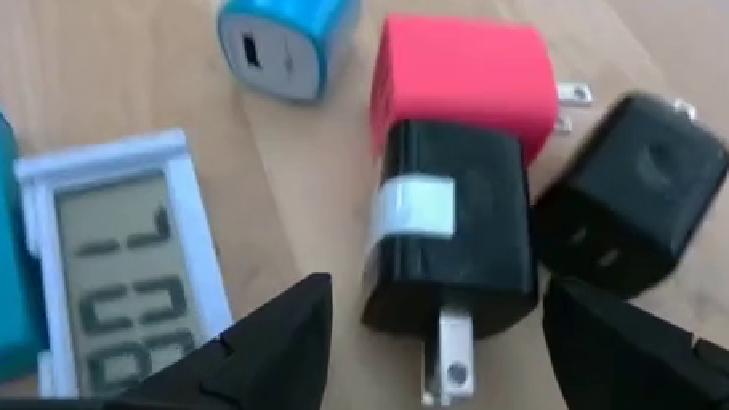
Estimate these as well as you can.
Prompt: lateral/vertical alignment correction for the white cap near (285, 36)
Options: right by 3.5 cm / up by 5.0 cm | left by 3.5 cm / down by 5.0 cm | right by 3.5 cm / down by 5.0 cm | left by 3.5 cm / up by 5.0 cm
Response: left by 3.5 cm / up by 5.0 cm

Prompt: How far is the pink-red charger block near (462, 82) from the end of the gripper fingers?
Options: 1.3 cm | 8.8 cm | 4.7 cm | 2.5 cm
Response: 4.7 cm

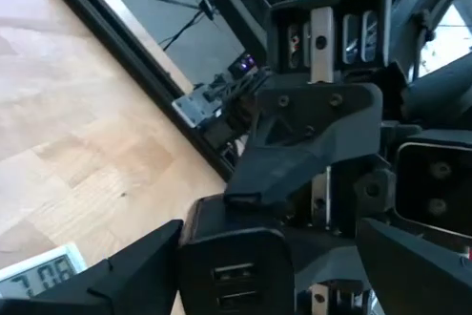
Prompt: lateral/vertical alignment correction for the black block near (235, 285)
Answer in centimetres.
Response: left by 1.2 cm / down by 0.4 cm

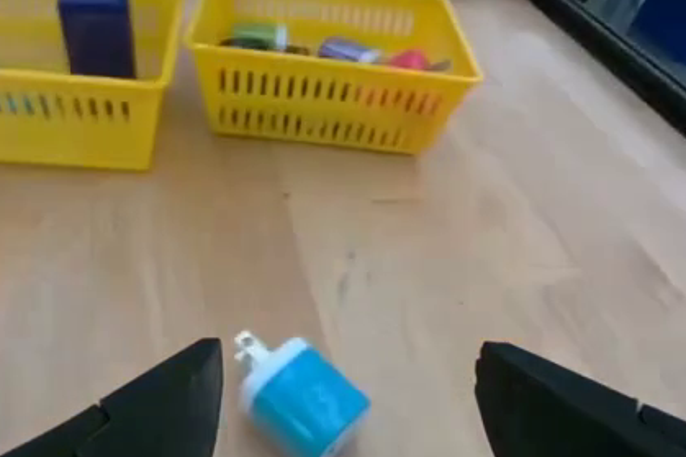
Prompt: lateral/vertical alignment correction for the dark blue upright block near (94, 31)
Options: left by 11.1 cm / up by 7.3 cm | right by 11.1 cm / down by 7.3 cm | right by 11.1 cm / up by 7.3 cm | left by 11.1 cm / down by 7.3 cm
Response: left by 11.1 cm / up by 7.3 cm

